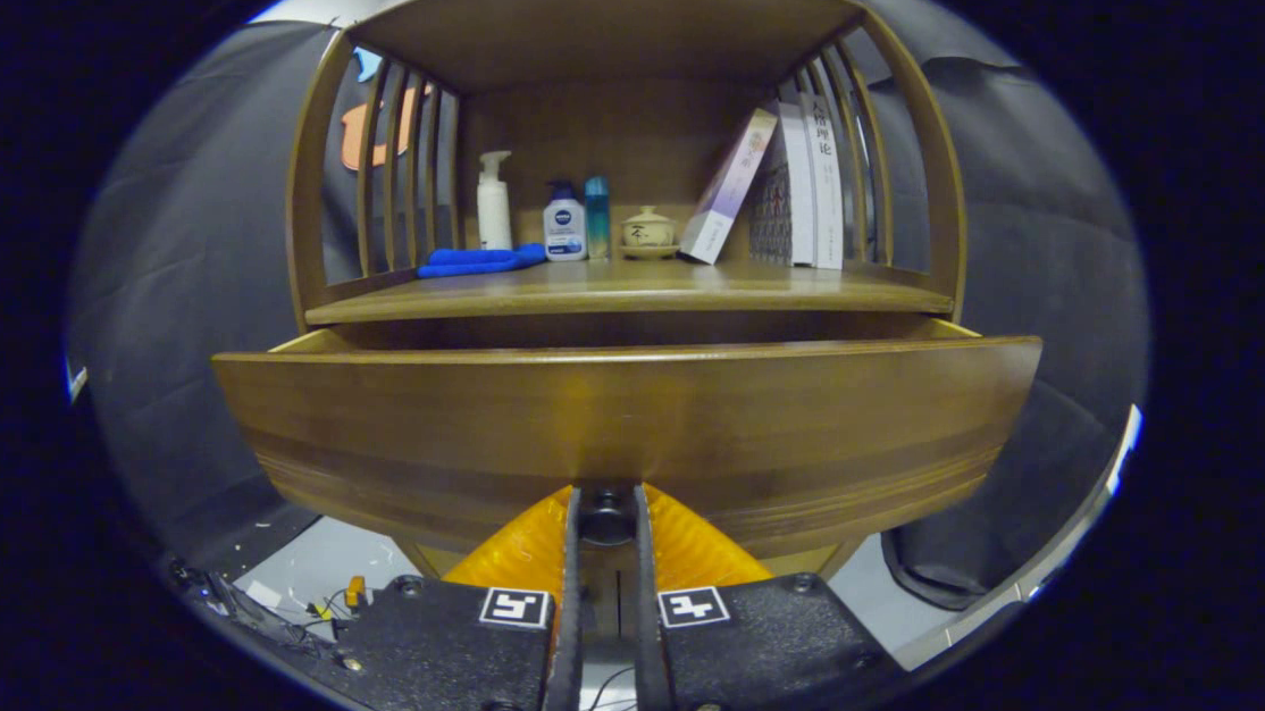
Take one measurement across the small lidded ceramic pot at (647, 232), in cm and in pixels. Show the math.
True span ~ 7.6 cm
Opposite edges: (621, 233), (677, 233)
Apparent span = 677 - 621 = 56 px
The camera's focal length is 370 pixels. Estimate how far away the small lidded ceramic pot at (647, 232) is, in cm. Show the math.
Depth = focal length * true span / apparent span = 370 * 7.6 / 56 = 50.2 cm
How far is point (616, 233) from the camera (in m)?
0.538
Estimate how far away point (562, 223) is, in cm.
50.5
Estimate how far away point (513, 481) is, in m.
0.139
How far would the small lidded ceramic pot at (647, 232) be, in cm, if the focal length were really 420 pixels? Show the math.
Depth = focal length * true span / apparent span = 420 * 7.6 / 56 = 57.0 cm
